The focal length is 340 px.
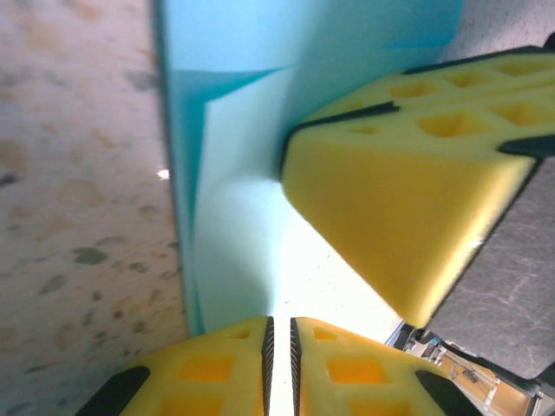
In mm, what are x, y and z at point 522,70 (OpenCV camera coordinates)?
(55, -31, 75)

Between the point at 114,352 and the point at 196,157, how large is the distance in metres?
0.040

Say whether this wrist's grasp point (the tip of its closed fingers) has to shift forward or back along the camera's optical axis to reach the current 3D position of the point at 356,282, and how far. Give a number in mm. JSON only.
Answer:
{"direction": "forward", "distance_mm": 65}

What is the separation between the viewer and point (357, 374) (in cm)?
7.0

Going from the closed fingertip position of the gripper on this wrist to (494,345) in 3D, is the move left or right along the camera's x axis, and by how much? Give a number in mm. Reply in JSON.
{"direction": "right", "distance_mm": 40}

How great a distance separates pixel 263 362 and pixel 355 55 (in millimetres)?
71

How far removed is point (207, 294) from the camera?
0.076 m

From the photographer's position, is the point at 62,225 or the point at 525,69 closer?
the point at 62,225

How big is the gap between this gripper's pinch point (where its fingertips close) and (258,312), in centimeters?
0.9

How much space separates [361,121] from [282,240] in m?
0.039

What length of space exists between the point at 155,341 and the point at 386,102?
68mm

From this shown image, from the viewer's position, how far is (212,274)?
0.074 m

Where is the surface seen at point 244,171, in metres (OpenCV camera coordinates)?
(-0.006, -0.007, 0.067)

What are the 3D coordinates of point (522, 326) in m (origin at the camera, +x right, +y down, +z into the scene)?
(0.044, 0.021, 0.060)

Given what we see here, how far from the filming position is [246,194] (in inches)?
2.77

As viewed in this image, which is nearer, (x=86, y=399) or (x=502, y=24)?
(x=86, y=399)

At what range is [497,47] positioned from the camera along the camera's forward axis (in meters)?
0.154

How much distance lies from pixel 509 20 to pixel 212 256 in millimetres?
170

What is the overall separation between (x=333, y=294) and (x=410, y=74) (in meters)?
0.090

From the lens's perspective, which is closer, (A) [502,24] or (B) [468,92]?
(B) [468,92]

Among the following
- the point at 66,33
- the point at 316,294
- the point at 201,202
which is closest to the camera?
the point at 66,33

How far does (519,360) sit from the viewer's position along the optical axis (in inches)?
2.60

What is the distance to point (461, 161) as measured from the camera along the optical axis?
0.047 meters

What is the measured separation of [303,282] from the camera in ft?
0.368

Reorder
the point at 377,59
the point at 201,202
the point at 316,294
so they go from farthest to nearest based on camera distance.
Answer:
the point at 316,294 > the point at 377,59 > the point at 201,202

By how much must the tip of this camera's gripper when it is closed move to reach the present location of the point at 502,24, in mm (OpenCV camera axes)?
(96, -114, 52)

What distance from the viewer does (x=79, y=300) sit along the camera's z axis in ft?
0.171
